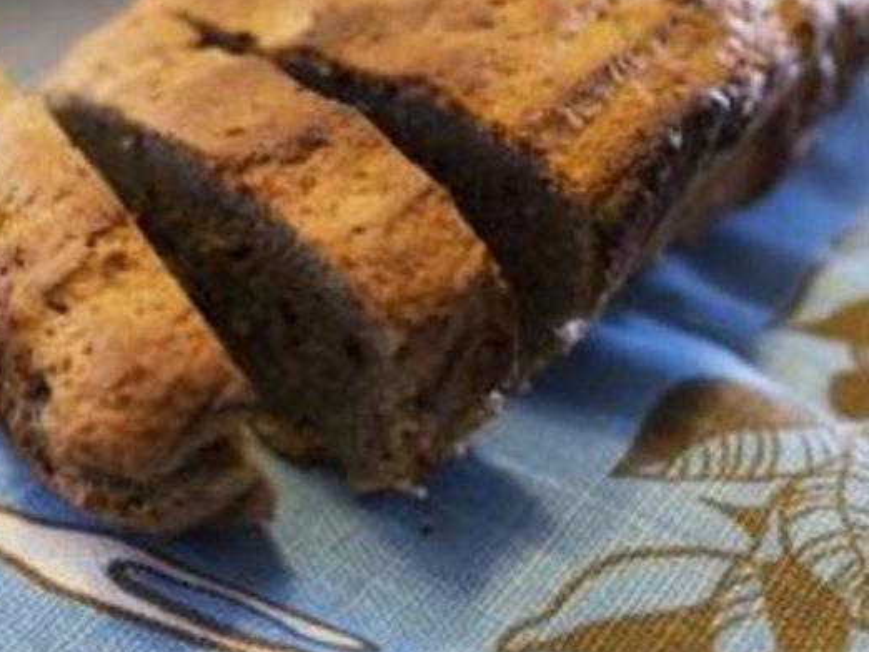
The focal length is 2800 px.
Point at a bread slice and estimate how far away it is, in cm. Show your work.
Position in the image: (298, 246)
Endpoints: (102, 30), (468, 429)
Size in pixels = √((468 - 102)² + (429 - 30)²) = 541 px
Real size ≈ 10.5 cm
Distance = focal length · real size / size in pixels = 2800 · 10.5 / 541 = 54.3 cm
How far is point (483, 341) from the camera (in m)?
0.539
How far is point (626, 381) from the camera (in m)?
0.580
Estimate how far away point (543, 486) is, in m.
0.553
